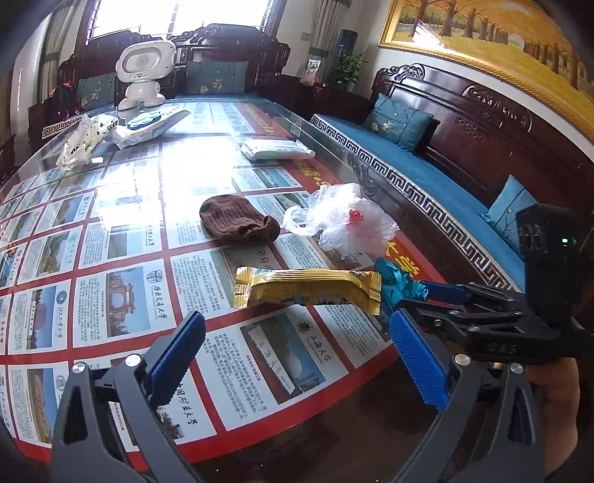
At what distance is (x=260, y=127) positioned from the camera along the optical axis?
1.858ft

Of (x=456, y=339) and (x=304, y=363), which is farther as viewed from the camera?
(x=304, y=363)

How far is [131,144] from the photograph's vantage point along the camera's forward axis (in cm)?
33.3

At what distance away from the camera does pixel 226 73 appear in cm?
140.1

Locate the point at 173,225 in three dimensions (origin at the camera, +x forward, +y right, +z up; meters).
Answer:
(0.218, -0.134, 0.025)

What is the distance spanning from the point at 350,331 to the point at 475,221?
36.09 inches

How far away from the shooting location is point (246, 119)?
0.613 meters

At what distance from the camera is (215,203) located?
0.237 metres

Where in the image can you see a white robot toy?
[143, 73]

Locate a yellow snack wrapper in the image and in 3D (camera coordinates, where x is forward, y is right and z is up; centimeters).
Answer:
[307, 288], at (16.6, 0.7, -2.9)

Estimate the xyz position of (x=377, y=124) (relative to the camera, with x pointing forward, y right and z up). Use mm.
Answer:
(1409, 567, 894)

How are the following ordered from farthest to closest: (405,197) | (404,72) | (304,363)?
(404,72) → (405,197) → (304,363)

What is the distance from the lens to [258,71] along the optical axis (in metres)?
1.556

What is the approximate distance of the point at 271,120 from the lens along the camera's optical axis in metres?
0.650

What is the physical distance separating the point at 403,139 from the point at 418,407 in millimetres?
1521

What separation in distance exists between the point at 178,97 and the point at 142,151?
132.5cm

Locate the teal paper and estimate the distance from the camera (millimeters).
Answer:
(397, 284), 187 millimeters

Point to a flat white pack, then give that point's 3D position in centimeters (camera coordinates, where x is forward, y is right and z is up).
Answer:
[276, 148], at (39.0, -4.0, 18.3)

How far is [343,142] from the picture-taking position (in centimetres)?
113.0

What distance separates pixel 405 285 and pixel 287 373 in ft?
0.404

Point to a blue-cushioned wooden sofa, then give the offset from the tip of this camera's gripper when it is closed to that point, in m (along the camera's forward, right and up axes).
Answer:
(426, 174), offset (0.861, 0.654, 0.411)

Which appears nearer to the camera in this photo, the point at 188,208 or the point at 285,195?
the point at 188,208
